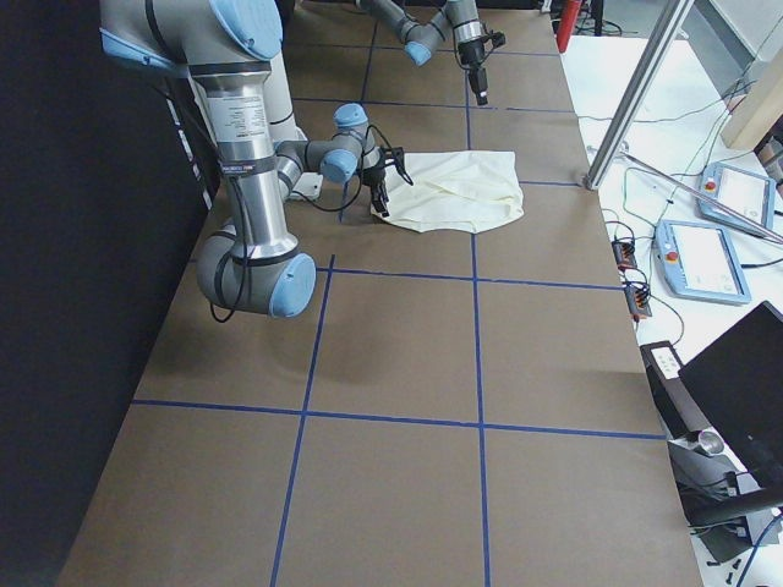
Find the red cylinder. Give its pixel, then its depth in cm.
(568, 20), 201.4 cm
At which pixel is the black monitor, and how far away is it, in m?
(738, 377), 0.864 m
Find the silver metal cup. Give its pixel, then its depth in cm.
(711, 443), 106.4 cm
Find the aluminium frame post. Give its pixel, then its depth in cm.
(672, 21), 101.4 cm
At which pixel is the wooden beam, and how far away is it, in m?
(753, 115), 1.613 m
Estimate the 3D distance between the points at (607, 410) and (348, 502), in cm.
61.1
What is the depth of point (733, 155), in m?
1.70
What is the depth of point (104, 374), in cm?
99.3
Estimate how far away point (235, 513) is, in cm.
90.6
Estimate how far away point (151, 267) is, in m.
1.15
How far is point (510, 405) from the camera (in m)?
1.03
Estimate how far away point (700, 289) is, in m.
1.32
